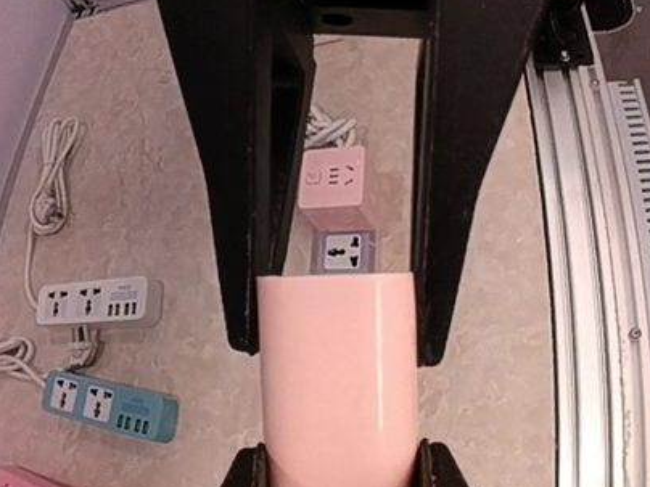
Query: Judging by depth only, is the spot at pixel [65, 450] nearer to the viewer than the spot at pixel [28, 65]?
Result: Yes
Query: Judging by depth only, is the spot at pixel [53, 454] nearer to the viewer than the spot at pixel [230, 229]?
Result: No
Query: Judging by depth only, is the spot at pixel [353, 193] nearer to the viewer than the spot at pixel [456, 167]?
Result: No
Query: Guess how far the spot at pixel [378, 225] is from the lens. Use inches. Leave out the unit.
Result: 21.8
